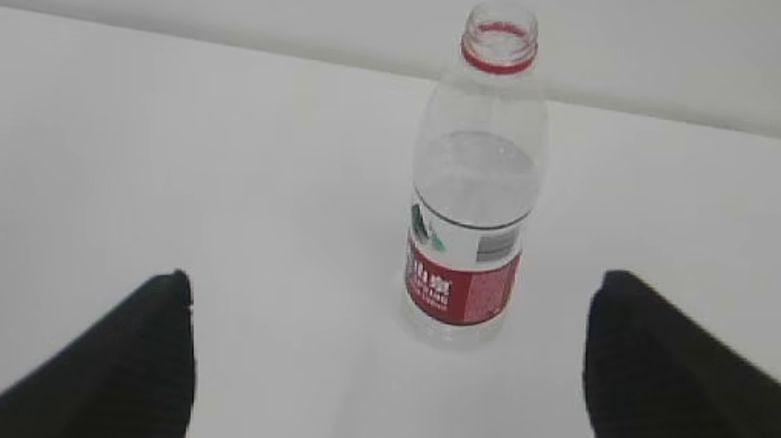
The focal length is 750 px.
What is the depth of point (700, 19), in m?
0.545
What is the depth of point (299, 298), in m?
0.465
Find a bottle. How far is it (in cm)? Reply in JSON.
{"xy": [480, 152], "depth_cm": 33.6}
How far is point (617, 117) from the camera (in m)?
0.592
